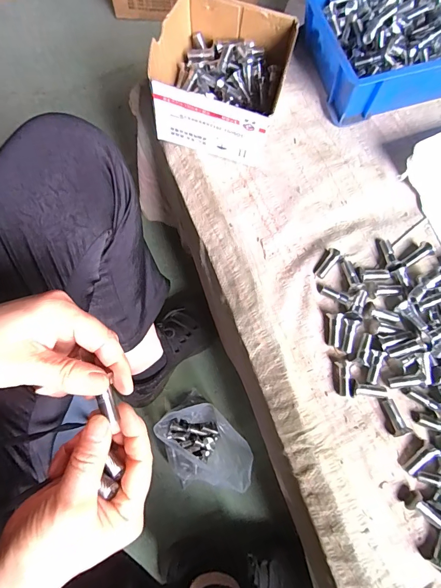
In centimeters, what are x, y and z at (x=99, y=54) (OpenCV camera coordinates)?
(-30.0, -59.4, 90.1)

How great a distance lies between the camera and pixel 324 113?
480 millimetres

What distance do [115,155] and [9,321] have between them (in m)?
0.231

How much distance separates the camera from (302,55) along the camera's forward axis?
0.505 meters

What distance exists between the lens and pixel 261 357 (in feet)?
1.276

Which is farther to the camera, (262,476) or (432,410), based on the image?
(262,476)

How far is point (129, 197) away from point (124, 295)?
0.124 metres

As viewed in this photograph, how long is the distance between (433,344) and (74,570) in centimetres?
36.2

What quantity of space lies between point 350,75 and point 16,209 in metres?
0.385

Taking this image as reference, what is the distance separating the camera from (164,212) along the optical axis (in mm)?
664

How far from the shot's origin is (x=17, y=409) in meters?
0.372

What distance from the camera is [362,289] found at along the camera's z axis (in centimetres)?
39.8

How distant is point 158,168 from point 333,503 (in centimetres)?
51.2

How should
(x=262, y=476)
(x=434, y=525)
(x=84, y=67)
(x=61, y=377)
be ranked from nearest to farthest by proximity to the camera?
(x=61, y=377), (x=434, y=525), (x=262, y=476), (x=84, y=67)

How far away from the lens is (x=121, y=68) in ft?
2.856

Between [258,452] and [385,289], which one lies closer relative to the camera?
[385,289]

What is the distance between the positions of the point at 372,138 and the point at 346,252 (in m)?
0.166

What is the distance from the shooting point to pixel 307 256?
16.29 inches

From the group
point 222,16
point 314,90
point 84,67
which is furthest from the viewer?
point 84,67

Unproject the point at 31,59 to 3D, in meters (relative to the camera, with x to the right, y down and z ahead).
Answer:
(-0.467, -0.580, 0.897)

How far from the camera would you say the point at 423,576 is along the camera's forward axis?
0.327 meters

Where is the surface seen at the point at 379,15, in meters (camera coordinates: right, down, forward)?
(0.197, -0.347, 0.452)

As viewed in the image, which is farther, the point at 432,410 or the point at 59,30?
the point at 59,30
